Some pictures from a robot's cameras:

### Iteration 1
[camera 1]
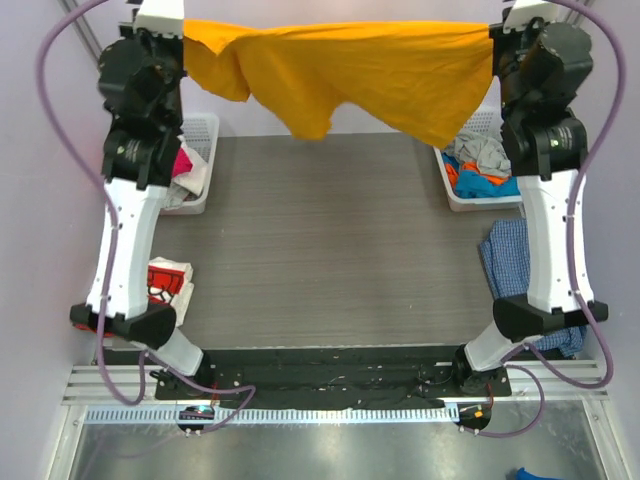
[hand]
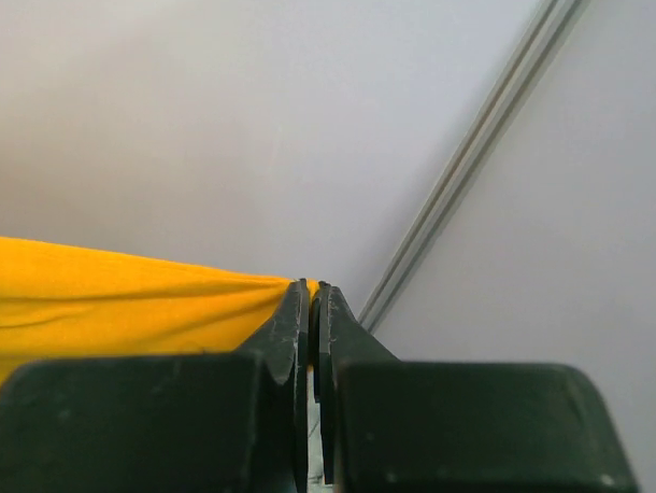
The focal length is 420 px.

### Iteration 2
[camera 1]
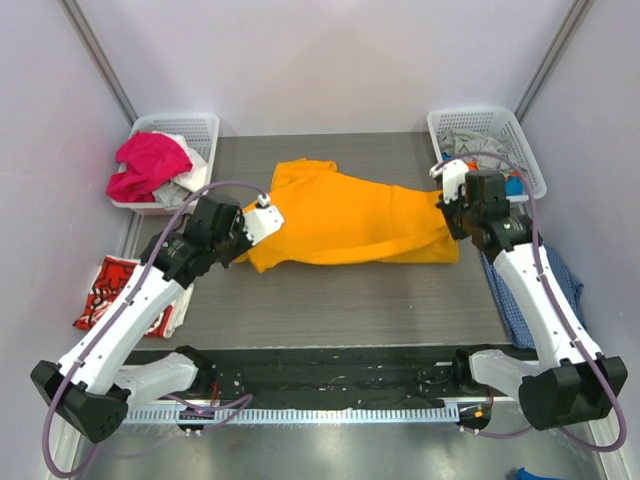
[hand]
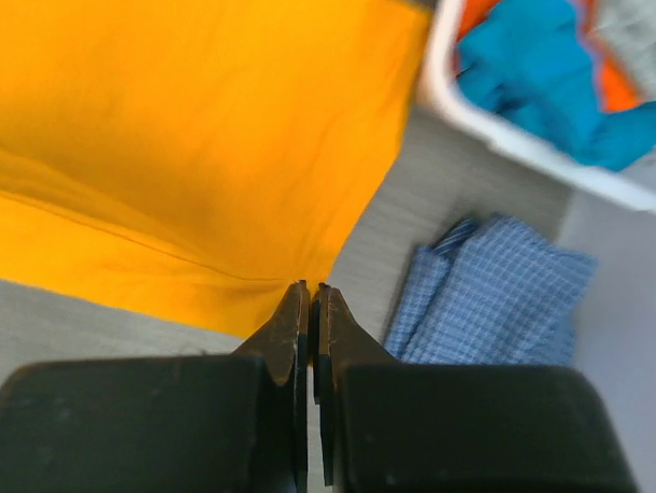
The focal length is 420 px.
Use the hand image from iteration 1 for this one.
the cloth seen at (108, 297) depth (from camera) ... 6.0 in
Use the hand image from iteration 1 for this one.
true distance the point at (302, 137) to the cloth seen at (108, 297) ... 15.3 in
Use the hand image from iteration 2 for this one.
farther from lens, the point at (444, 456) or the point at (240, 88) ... the point at (240, 88)
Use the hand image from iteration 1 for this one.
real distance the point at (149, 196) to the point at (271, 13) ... 10.2 in
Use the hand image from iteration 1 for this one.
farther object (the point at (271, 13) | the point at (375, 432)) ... the point at (271, 13)
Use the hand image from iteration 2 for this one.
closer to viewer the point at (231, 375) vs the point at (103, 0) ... the point at (231, 375)
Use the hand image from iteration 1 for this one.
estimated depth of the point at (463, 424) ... 1.2 in
